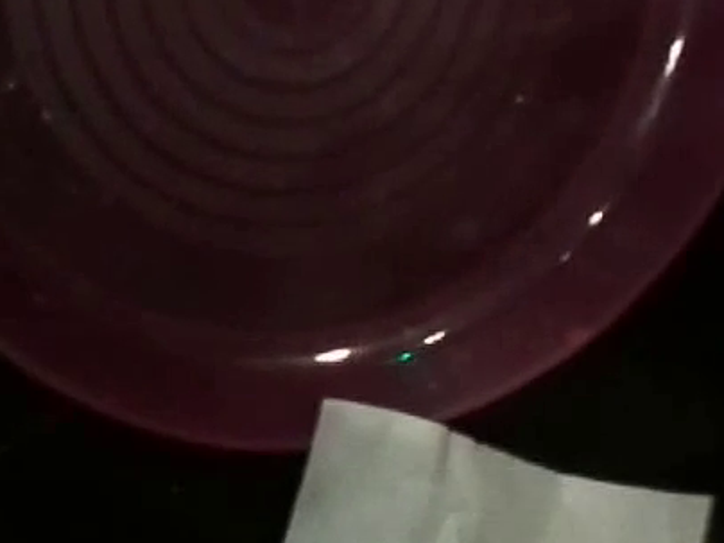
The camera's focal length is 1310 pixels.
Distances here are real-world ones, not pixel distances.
- How far are the spot at x=443, y=375 and the spot at x=13, y=344 from each other? Answer in a sentence.
- A straight line from the spot at x=443, y=375 to the spot at x=13, y=344 would be 8.6 cm long.
- How far are the spot at x=278, y=15 and the spot at x=275, y=396 from each other? Answer in a sentence.
- A straight line from the spot at x=278, y=15 to the spot at x=275, y=396 would be 7.5 cm long.
- How far are the spot at x=551, y=366 and the spot at x=269, y=15 from each other? Answer in a sentence.
- A straight line from the spot at x=551, y=366 to the spot at x=269, y=15 would be 8.8 cm long.
- the spot at x=275, y=396 further than 10 cm from cam
- Yes.
